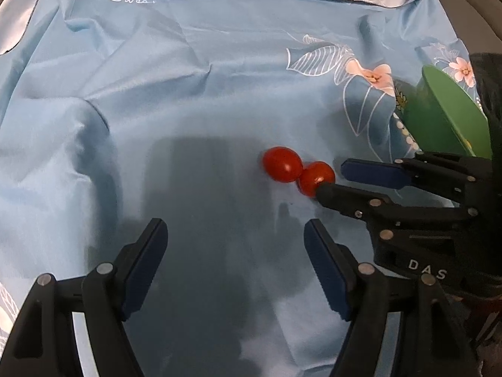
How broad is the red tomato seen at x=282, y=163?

About 31 mm.

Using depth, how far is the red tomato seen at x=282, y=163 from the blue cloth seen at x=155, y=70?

About 130 mm.

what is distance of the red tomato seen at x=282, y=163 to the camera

About 162 mm.

